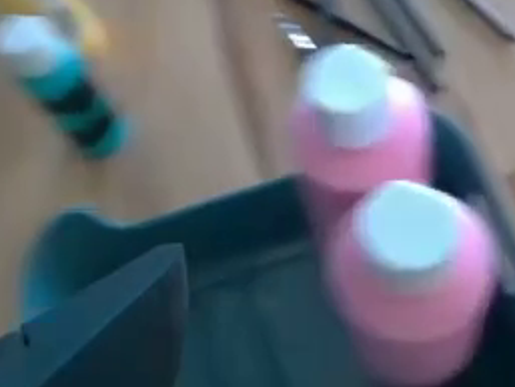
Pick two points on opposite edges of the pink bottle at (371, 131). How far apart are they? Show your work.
Real span ≈ 4.7 cm
Endpoints: (295, 150), (429, 118)
Span in pixels = √((429 − 295)² + (150 − 118)²) = 138 px
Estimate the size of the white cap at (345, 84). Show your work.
Real span ≈ 3.2 cm
Endpoints: (345, 45), (345, 147)
Span in pixels = 147 − 45 = 102 px
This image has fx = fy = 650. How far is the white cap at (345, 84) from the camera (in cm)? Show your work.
Depth = focal length × real span / span in pixels = 650 × 3.2 / 102 = 20.4 cm
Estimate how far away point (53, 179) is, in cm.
39.9
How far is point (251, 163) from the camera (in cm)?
38.6
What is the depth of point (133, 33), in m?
0.451
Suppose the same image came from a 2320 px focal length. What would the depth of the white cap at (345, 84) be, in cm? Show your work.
Depth = focal length × real span / span in pixels = 2320 × 3.2 / 102 = 72.8 cm
